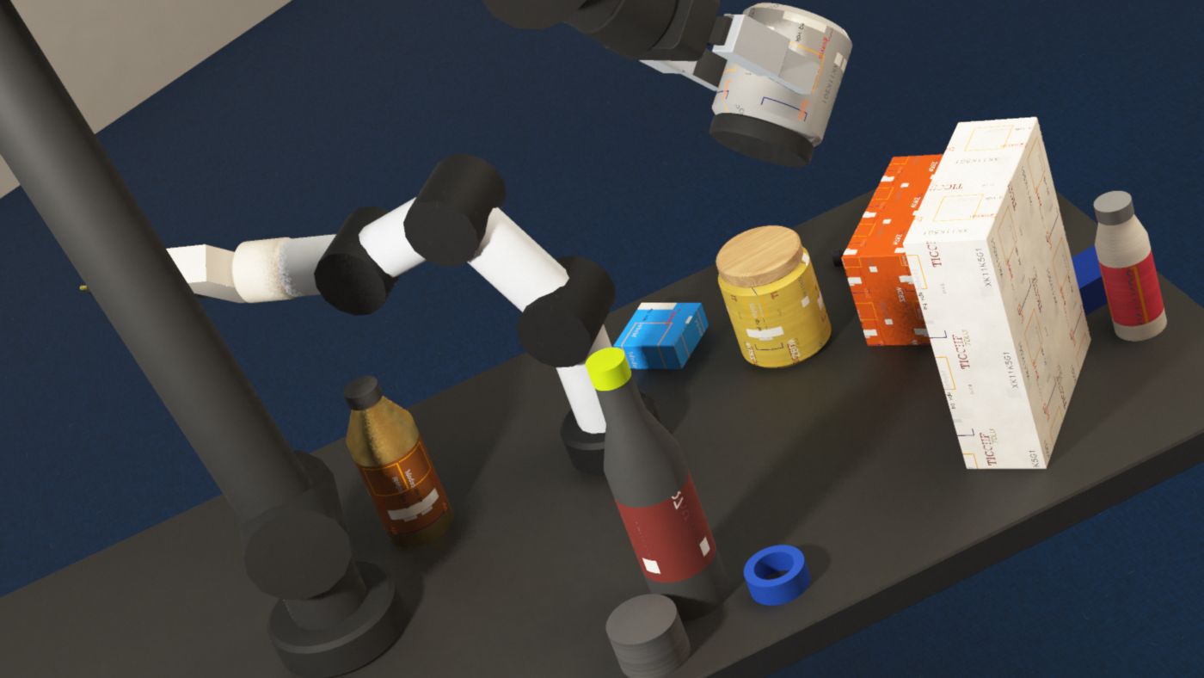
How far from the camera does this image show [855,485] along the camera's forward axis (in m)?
1.973

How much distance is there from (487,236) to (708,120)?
1904 mm

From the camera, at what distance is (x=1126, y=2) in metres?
3.764

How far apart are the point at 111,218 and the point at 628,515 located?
0.439m

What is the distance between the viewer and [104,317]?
155.08 inches

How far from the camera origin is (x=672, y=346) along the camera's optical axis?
2.172m

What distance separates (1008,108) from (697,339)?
5.021 ft

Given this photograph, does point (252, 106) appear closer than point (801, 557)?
No

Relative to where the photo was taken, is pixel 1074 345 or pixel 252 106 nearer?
pixel 1074 345

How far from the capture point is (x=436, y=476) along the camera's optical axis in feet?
6.837

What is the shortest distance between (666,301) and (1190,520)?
0.798 meters

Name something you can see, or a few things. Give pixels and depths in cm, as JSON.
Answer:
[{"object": "jar", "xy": [772, 297], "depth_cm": 209.2}, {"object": "box", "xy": [662, 335], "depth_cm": 219.0}]

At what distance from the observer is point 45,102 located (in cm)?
171.4

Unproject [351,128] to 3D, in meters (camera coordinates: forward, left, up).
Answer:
(4.226, 0.429, 0.360)

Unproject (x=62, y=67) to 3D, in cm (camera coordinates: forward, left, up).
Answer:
(445.9, 97.5, 49.0)

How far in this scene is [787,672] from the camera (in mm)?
2756

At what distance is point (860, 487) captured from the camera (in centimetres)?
197.0
